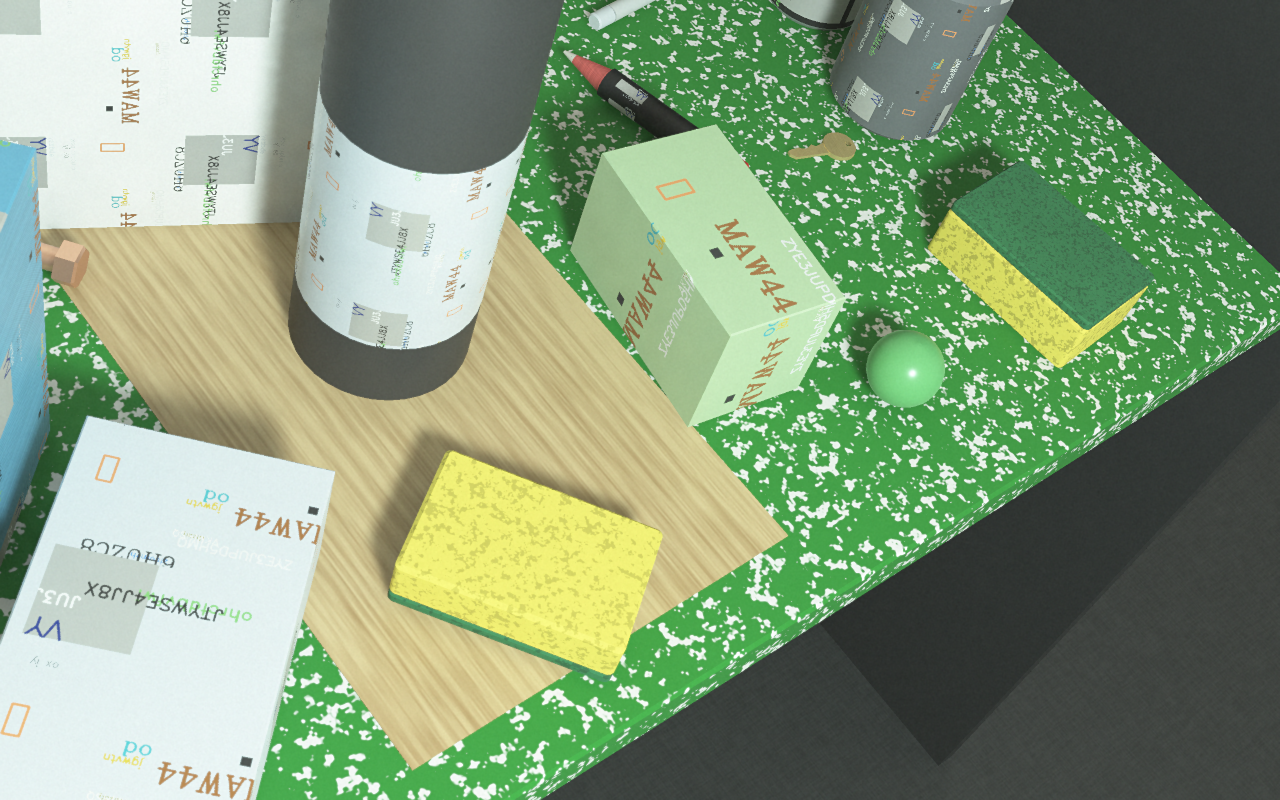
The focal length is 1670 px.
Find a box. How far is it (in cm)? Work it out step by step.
Location: (703, 273)
Opposite edges: (624, 148), (785, 391)
Apparent span = √((785 - 624)² + (391 - 148)²) = 291 px
Physical span ≈ 14.6 cm
Depth = focal length × physical span / apparent span = 1670 × 14.6 / 291 = 83.8 cm
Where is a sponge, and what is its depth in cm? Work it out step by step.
Location: (1039, 262)
Opposite edges: (965, 195), (1112, 327)
Apparent span = √((1112 - 965)² + (327 - 195)²) = 198 px
Physical span ≈ 10.7 cm
Depth = focal length × physical span / apparent span = 1670 × 10.7 / 198 = 90.2 cm
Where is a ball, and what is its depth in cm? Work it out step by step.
Location: (905, 368)
Opposite edges: (866, 369), (944, 369)
Apparent span = 944 - 866 = 78 px
Physical span ≈ 3.9 cm
Depth = focal length × physical span / apparent span = 1670 × 3.9 / 78 = 83.5 cm
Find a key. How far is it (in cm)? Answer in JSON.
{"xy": [828, 147], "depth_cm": 96.4}
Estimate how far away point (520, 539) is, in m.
0.723
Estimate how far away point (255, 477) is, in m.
0.667
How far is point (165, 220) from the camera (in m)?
0.809
